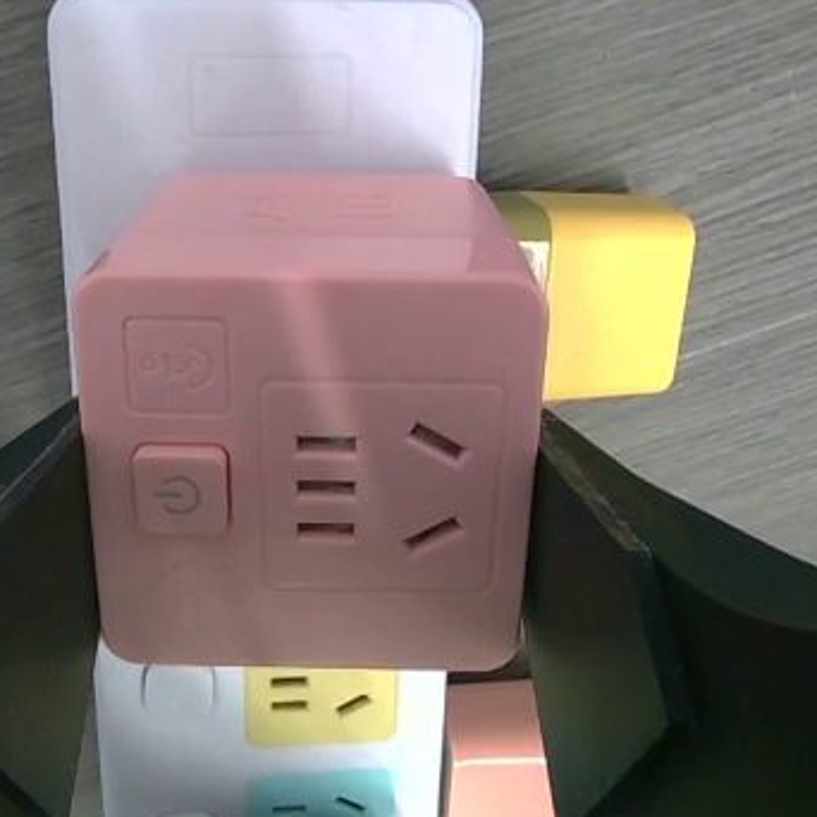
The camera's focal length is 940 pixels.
**Question:** please estimate depth for the plug at (311, 349)
**Answer:** The plug at (311, 349) sits about 11.3 cm away.

**Question:** Could you tell me the width of the plug at (311, 349)?
**Answer:** roughly 5.6 cm

